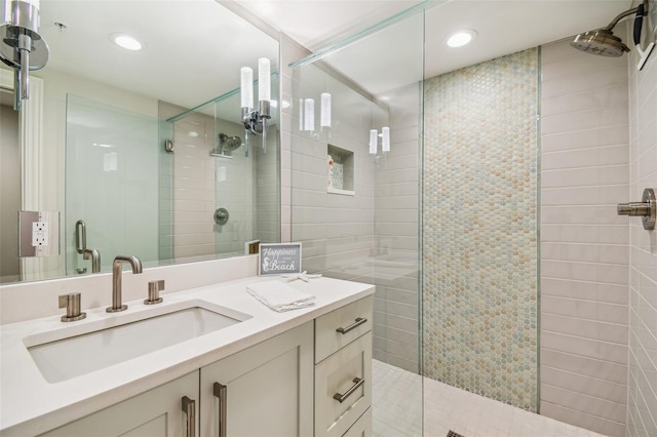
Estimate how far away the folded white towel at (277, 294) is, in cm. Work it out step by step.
Edge pixels: (246, 287), (315, 303)
Physical span ≈ 26.0 cm
Span in pixels = √((315 - 246)² + (303 - 287)²) = 71 px
Focal length ≈ 280 px
Distance from the camera = focal length × physical span / span in pixels = 280 × 26.0 / 71 = 102.5 cm
